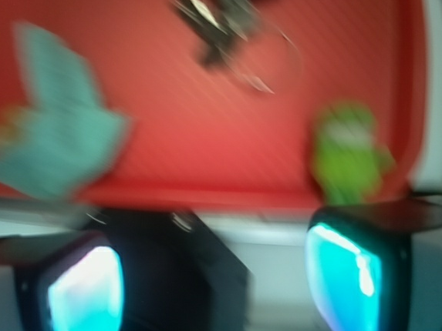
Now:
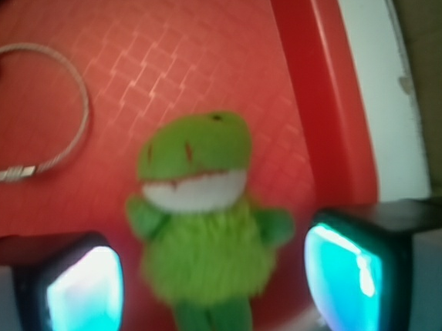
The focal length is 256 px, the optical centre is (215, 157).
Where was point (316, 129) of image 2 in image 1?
[391, 103]
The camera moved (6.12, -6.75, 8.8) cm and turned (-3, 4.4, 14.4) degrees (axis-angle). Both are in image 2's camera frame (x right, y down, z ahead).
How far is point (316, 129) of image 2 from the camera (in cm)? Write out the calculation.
Match in image 1: (391, 103)
Lens distortion: too large to triangulate
Depth ≈ 9.7 cm
